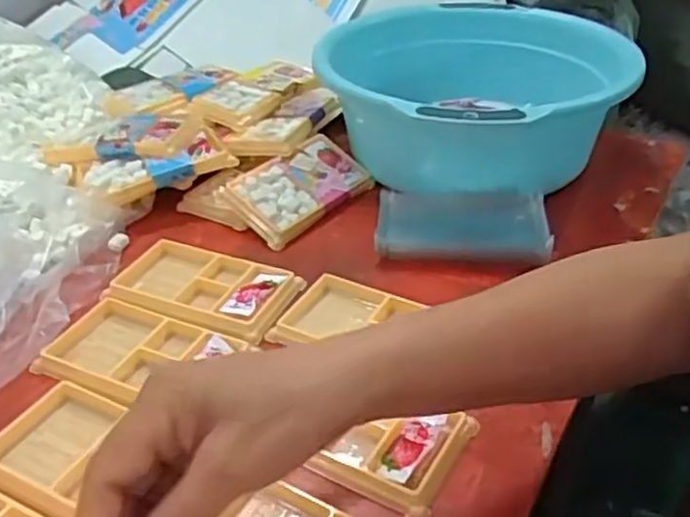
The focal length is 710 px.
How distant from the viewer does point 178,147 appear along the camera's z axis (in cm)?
62.9

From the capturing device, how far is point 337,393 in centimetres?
28.9

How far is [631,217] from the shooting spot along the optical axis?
61.9 cm

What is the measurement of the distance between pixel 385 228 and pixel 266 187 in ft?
0.363

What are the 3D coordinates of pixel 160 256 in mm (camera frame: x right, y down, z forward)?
(-153, -2, 590)

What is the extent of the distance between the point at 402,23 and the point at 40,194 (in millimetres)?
403

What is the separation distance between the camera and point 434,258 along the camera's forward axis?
56.8 centimetres

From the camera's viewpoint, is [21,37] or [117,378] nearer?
[117,378]

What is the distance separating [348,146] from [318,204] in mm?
172

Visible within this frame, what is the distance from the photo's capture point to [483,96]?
774 millimetres

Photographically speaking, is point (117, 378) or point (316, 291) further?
point (316, 291)

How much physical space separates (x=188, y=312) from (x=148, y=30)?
1.603 feet

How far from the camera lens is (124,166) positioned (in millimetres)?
622

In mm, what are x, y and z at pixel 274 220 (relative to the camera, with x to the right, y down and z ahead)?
(-60, -33, 607)

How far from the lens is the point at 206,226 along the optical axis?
623 millimetres

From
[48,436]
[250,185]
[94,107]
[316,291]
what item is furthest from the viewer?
[94,107]

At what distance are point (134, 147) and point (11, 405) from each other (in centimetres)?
25.7

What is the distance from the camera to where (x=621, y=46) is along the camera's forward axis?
2.224ft

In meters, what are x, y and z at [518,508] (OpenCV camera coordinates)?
(0.097, 0.139, 0.390)

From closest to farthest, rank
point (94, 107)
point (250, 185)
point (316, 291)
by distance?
1. point (316, 291)
2. point (250, 185)
3. point (94, 107)

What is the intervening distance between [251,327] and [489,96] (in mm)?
419

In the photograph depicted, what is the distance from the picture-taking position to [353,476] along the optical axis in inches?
15.67

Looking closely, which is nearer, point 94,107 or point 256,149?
point 256,149
